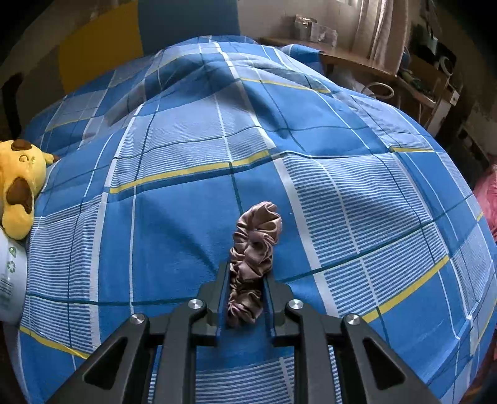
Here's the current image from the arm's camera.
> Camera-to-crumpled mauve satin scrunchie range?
10.7 centimetres
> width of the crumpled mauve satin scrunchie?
2.5 centimetres
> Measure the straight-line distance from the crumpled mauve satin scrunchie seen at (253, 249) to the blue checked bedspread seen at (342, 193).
9.3 centimetres
